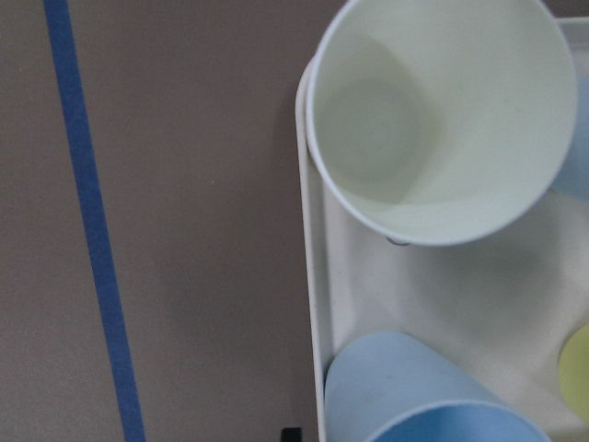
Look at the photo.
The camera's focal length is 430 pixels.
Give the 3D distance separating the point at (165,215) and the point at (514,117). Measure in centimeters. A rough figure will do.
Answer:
15 centimetres
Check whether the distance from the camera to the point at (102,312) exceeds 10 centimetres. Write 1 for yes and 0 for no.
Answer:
1
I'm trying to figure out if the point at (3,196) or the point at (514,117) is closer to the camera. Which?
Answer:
The point at (514,117)
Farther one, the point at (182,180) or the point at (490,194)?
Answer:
The point at (182,180)
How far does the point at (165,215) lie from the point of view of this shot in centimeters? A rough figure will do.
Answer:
20 centimetres
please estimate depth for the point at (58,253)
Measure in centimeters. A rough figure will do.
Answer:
19 centimetres
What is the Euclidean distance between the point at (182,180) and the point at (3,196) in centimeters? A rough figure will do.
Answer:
8 centimetres
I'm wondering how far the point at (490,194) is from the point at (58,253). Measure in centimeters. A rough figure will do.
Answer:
18 centimetres
